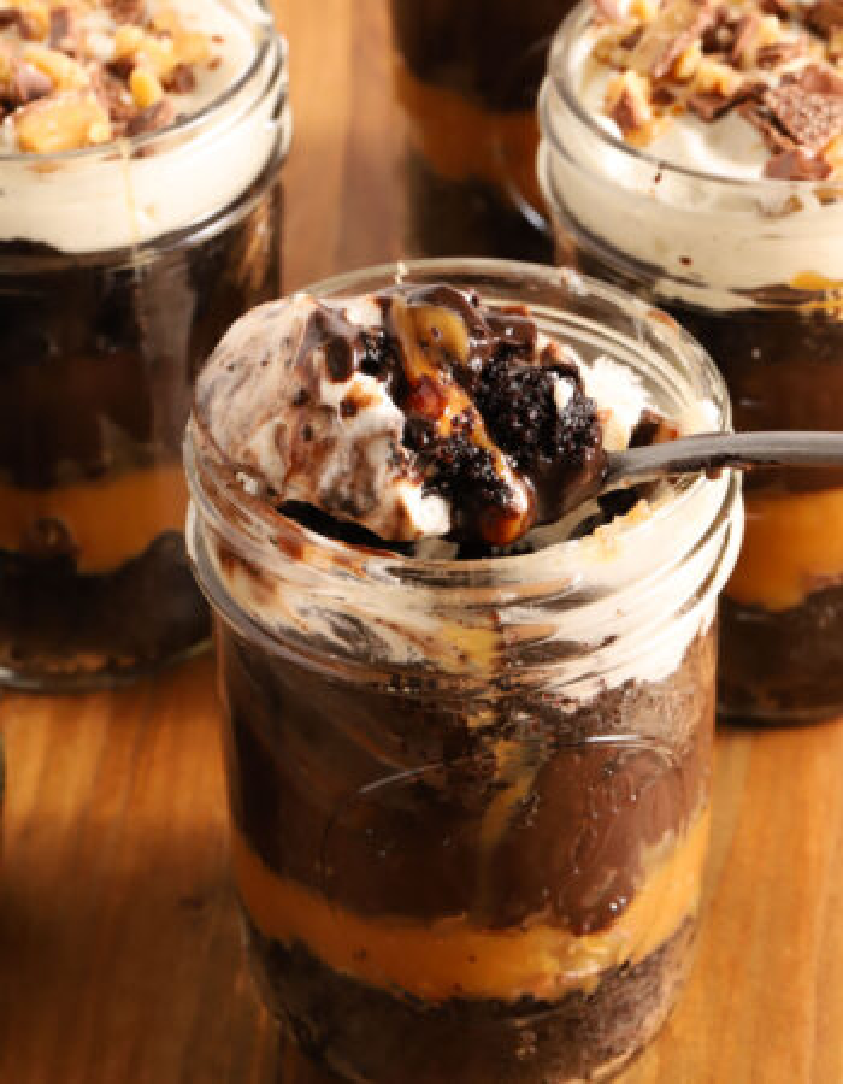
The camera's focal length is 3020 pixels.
Input: Could you estimate how far the spot at pixel (x=162, y=345) is from the camera, in centimetres?
Output: About 47.8 cm
Input: Check the photo: how much farther is the spot at pixel (x=405, y=213) than the jar rim located at (x=480, y=273), in centimetres?
Output: About 15.0 cm
Input: What is the depth value of the caramel layer located at (x=473, y=945), in centimetres?
Output: About 40.6 cm
Input: How far into the scene is the spot at pixel (x=605, y=894), counting from the camera, in centimetres?
Output: About 41.0 cm
Input: depth from camera for the spot at pixel (x=39, y=569)
Give it in centimetres.
Output: About 49.5 cm
